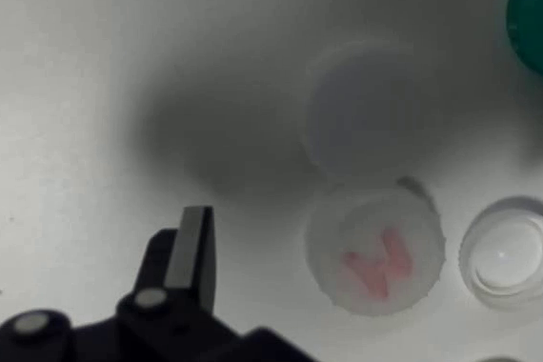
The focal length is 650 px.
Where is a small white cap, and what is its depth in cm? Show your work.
Location: (510, 259)
Edge pixels: (499, 305), (522, 208)
Apparent size = sqrt((522 - 499)^2 + (305 - 208)^2) = 100 px
Physical size ≈ 3.2 cm
Depth = focal length * physical size / apparent size = 650 * 3.2 / 100 = 20.8 cm
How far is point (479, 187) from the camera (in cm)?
19.3
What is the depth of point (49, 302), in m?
0.184
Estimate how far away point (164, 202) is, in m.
0.180
